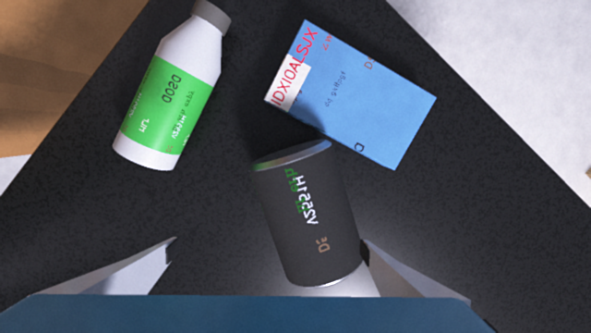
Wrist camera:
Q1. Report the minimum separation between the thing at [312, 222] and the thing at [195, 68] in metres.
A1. 0.060 m

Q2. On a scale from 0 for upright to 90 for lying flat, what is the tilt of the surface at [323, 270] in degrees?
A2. 86°

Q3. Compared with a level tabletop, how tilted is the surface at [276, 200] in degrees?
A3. 34°

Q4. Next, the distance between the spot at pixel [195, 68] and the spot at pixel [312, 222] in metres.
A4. 0.148 m

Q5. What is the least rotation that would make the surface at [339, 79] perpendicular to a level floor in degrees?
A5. 90°

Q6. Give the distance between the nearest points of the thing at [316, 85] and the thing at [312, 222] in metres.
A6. 0.006 m

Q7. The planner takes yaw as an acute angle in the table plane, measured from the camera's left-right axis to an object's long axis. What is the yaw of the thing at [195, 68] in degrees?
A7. 61°

